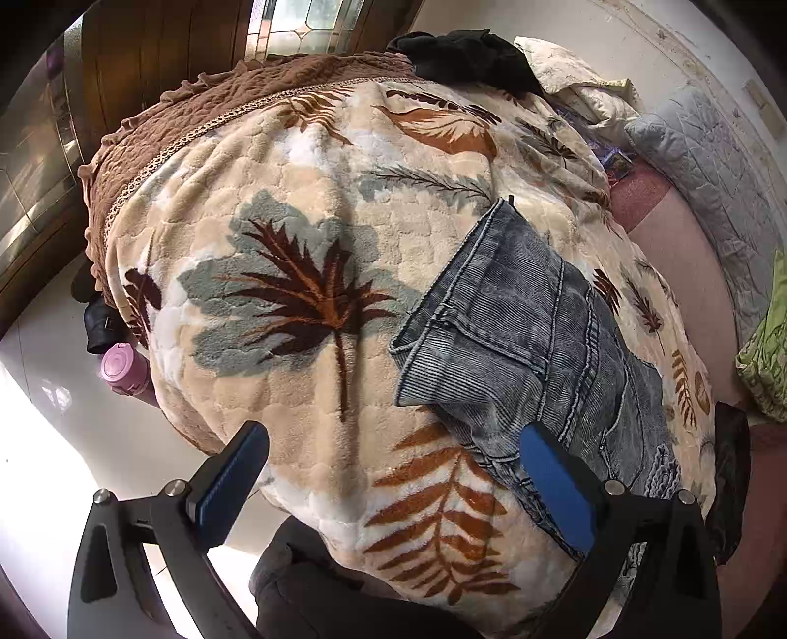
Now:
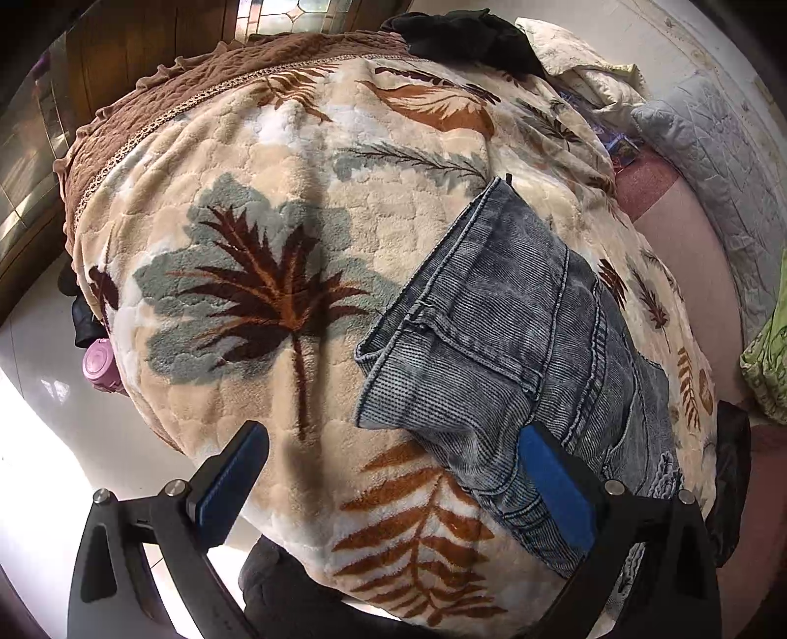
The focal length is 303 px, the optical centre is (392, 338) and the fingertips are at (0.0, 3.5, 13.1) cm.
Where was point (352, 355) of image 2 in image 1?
[385, 350]
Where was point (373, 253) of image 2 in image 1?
[397, 265]
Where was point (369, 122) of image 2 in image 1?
[386, 146]
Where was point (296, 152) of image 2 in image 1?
[327, 174]
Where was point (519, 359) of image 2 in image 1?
[528, 348]
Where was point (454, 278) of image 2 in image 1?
[469, 285]
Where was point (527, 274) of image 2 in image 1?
[529, 282]
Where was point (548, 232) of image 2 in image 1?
[545, 247]
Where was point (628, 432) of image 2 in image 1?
[622, 418]
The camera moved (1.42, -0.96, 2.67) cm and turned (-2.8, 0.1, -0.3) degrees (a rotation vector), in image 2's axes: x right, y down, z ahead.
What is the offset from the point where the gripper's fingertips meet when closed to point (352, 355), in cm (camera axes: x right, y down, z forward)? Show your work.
Match in image 1: (385, 350)
Lens distortion: small
Corrected for the turn = (385, 350) rotated by (2.8, -0.1, 0.3) degrees = (384, 335)
Disparity in x = 384 - 352 = 32 px
Pixels from centre = 384 - 392 = -8 px
Depth = (focal length · move right - pixels from centre · move ahead) / disparity = (303 · 1.42 - (-8) · 2.67) / 32 = (430.26 - (-21.36)) / 32 = 451.62 / 32 = 14.1 cm
Right of the camera = (x - centre x) · depth / focal length = (352 - 392) · 14.1 / 303 = -1.9 cm
Down from the camera = (y - centre y) · depth / focal length = (355 - 338) · 14.1 / 303 = 0.8 cm
From the fingertips = (right, down, depth) - fingertips = (-1.9, 0.8, 14.1) - (0.0, 3.5, 13.1) = (-1.9, -2.7, 1.0) cm
Between the fingers? no
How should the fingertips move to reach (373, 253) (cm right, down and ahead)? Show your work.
Match in image 1: (397, 265)
Lens distortion: small
Corrected for the turn = (397, 265) rotated by (2.8, -0.1, 0.3) degrees = (397, 249)
Disparity in x = 397 - 373 = 24 px
Pixels from centre = 397 - 392 = 5 px
Depth = (focal length · move right - pixels from centre · move ahead) / disparity = (303 · 1.42 - 5 · 2.67) / 24 = (430.26 - 13.35) / 24 = 416.91 / 24 = 17.4 cm
Right of the camera = (x - centre x) · depth / focal length = (373 - 392) · 17.4 / 303 = -1.1 cm
Down from the camera = (y - centre y) · depth / focal length = (253 - 338) · 17.4 / 303 = -4.9 cm
From the fingertips = (right, down, depth) - fingertips = (-1.1, -4.9, 17.4) - (0.0, 3.5, 13.1) = (-1.1, -8.4, 4.3) cm
Between the fingers? no
